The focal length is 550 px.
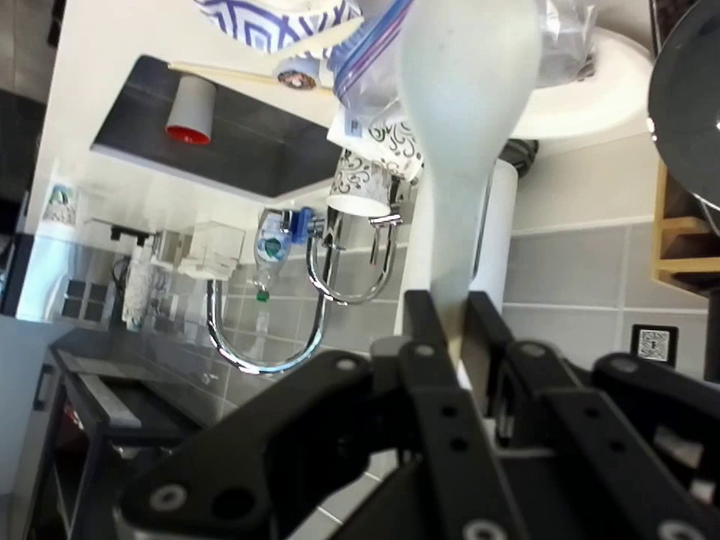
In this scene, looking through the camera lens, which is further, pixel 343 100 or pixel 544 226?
pixel 544 226

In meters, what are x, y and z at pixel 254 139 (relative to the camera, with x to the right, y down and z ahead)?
(-0.256, -0.318, 1.330)

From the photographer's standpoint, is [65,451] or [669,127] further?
[65,451]

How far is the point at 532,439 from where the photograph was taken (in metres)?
0.109

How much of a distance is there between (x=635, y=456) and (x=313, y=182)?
117.0cm

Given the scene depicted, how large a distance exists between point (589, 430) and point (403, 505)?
1.36 inches

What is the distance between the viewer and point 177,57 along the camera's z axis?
0.657 m

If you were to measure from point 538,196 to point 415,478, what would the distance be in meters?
0.712

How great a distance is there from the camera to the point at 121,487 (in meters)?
1.520

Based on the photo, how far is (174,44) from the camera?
0.624 m

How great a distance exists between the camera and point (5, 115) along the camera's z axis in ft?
12.155

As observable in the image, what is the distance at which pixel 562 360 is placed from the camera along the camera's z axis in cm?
12.7

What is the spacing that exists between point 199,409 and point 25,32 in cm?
196.3

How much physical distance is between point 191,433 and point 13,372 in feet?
7.192

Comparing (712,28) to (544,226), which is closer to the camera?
(712,28)

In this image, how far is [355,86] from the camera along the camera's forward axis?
52.8 centimetres

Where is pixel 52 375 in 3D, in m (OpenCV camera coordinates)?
(-1.618, 0.554, 2.849)

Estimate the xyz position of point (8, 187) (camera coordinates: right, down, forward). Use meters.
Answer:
(-3.457, -0.816, 5.332)

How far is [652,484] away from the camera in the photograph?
3.09 inches

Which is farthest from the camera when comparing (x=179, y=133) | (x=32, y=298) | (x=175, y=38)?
(x=32, y=298)

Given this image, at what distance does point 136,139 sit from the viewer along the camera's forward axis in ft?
3.864

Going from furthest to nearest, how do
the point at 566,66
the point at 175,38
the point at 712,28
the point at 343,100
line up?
the point at 175,38 → the point at 343,100 → the point at 566,66 → the point at 712,28

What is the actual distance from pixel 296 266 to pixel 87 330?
2481 millimetres
